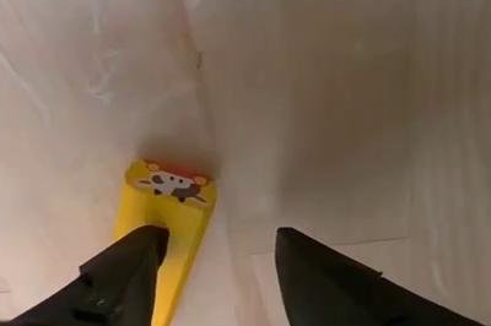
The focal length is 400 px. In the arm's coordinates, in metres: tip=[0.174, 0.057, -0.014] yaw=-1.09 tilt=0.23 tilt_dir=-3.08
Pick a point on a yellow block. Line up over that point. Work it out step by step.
Yellow block: pixel (172, 227)
Going straight down, the gripper lands at: (227, 229)
Gap right in the picture ≈ -0.014 m
Gap up in the picture ≈ 0.007 m
Picture right, in the arm's axes = (cos(yaw), sin(yaw)) = (cos(-1.09), sin(-1.09)) = (0.462, -0.887)
Picture up, in the arm's axes = (-sin(yaw), cos(yaw)) = (0.887, 0.462)
Move = gap right · picture right + gap up · picture up = -0.014 · (0.462, -0.887) + 0.007 · (0.887, 0.462) = (0.000, 0.016) m
Goal = tip + move = (0.174, 0.057) + (0.000, 0.016) = (0.174, 0.073) m
Distance to move = √(0.000² + 0.016²) = 0.016 m
Lined up already (within 0.02 m)? 0.016 < 0.02, so yes
